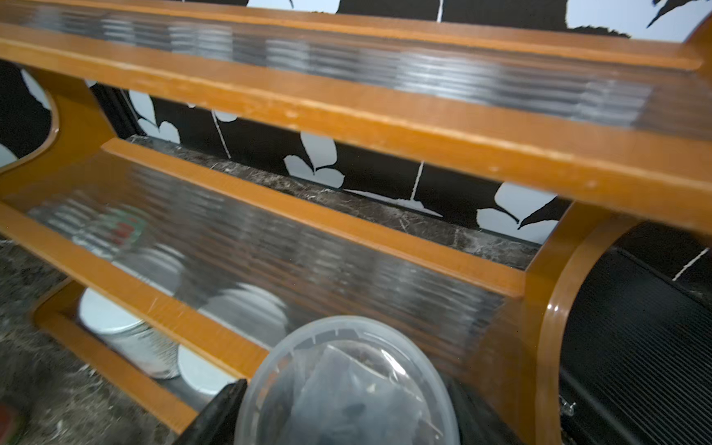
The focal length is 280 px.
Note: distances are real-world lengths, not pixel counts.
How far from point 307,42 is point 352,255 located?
141 mm

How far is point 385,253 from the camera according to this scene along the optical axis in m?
0.224

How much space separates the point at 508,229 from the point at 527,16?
0.273 m

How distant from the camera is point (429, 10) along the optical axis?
0.338m

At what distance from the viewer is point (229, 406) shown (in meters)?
0.072

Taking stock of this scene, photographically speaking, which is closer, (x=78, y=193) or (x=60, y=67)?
(x=60, y=67)

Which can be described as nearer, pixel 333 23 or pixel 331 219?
pixel 333 23

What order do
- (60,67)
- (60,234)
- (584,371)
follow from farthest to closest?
(584,371) → (60,234) → (60,67)

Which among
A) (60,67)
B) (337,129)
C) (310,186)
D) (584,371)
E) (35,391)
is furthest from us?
(310,186)

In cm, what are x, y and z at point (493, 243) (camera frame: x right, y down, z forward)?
(21.6, 3.3, 44.7)

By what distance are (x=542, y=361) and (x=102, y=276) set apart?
0.291 m

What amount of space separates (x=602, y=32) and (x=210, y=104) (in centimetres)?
38.6

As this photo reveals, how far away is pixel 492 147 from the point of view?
6.3 cm

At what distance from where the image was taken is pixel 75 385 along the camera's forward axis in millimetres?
284

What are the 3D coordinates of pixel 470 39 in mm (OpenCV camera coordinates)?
(49, -74, 125)

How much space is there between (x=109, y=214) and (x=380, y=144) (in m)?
0.298

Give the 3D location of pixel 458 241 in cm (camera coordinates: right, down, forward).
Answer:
(16.1, 3.0, 44.5)

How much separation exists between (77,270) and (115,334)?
0.056 m

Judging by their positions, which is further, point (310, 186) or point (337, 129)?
point (310, 186)

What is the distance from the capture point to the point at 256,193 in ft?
0.866

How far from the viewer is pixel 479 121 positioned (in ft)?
0.229

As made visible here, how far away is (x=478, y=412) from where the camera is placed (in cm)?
7.3

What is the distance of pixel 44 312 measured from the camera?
308mm
